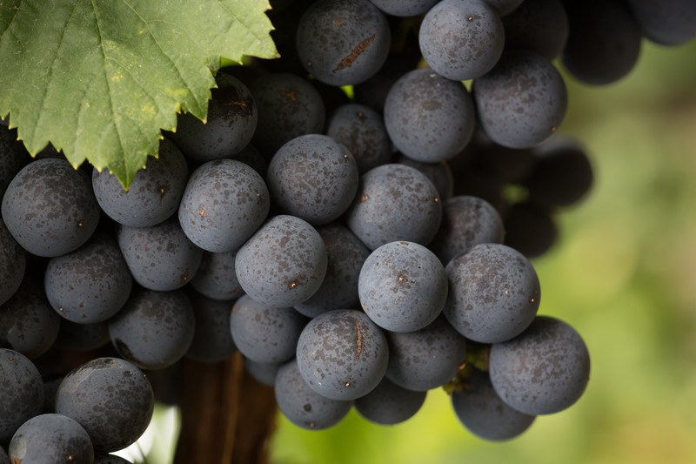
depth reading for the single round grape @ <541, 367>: 17.1cm
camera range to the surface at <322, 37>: 17.3cm
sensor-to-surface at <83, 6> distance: 16.1cm
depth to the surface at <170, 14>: 16.1cm
